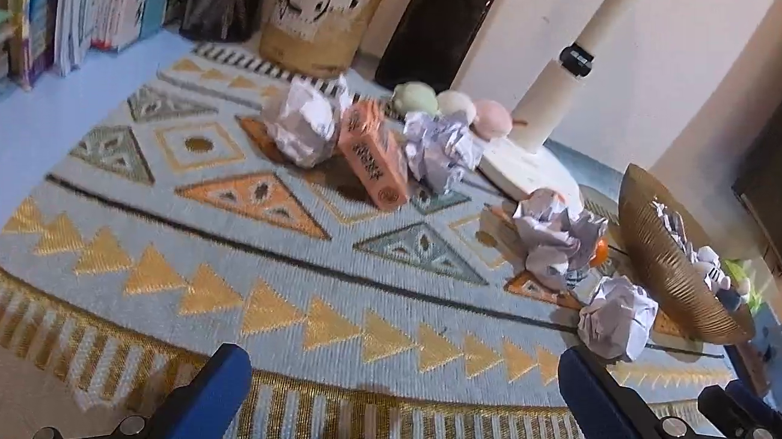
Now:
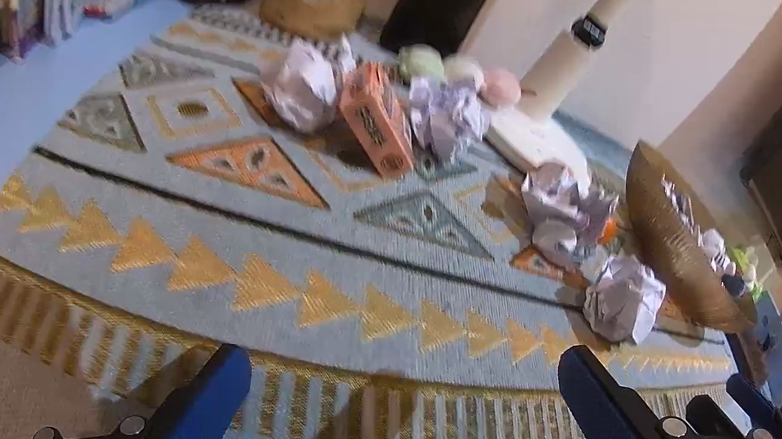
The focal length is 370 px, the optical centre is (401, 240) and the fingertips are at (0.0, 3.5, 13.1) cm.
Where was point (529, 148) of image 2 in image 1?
[520, 177]
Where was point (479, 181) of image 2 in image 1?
[473, 211]
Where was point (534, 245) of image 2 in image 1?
[527, 270]
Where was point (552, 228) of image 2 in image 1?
[544, 253]
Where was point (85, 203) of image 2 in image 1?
[97, 230]
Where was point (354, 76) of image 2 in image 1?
[351, 113]
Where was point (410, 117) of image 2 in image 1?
[405, 151]
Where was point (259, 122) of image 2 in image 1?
[262, 157]
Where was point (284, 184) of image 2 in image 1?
[286, 216]
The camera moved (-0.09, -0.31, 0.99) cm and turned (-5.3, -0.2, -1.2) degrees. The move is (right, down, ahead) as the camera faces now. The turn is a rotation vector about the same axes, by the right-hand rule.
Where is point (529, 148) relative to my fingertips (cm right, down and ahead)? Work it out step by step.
Same point in image 1: (520, 177)
Lens distortion: small
With the camera's turn undone = (520, 177) rotated by (5.3, 0.2, 1.2) degrees = (526, 144)
Parallax in y = 144 - 148 = -4 px, too small to triangulate
Depth by eye: about 30.4 cm
Right of the camera: about 11.2 cm
Down from the camera: about -8.1 cm
From the fingertips = (right, down, depth) - fingertips = (11.2, -8.1, 30.4) - (0.0, 3.5, 13.1) = (11.2, -11.6, 17.3) cm
Is that point where the fingertips would close? no
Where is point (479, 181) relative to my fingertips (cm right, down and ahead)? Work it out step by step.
Same point in image 1: (473, 211)
Lens distortion: small
With the camera's turn undone = (473, 211) rotated by (5.3, 0.2, 1.2) degrees = (476, 178)
Parallax in x = 476 - 479 = -3 px, too small to triangulate
Depth by eye: about 26.2 cm
Right of the camera: about 5.7 cm
Down from the camera: about -4.3 cm
From the fingertips = (right, down, depth) - fingertips = (5.7, -4.3, 26.2) - (0.0, 3.5, 13.1) = (5.7, -7.8, 13.1) cm
Is that point where the fingertips would close? no
